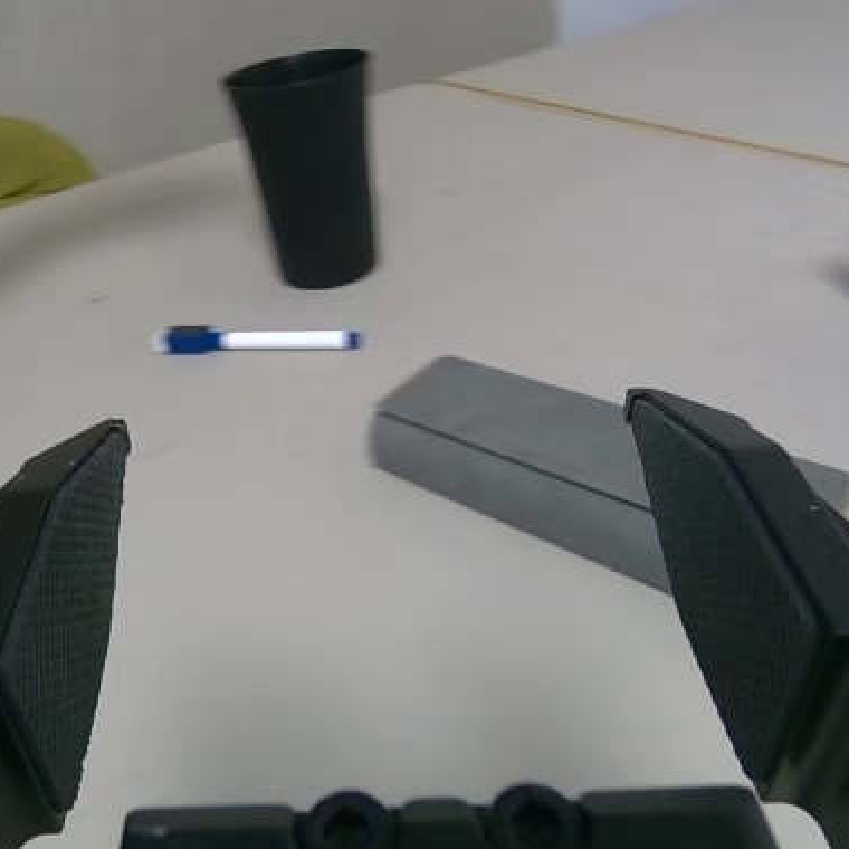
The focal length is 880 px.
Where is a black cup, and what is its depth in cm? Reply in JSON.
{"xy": [302, 103], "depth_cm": 45.4}
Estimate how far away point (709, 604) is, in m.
0.103
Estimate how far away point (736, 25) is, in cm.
89.6
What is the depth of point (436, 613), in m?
0.281
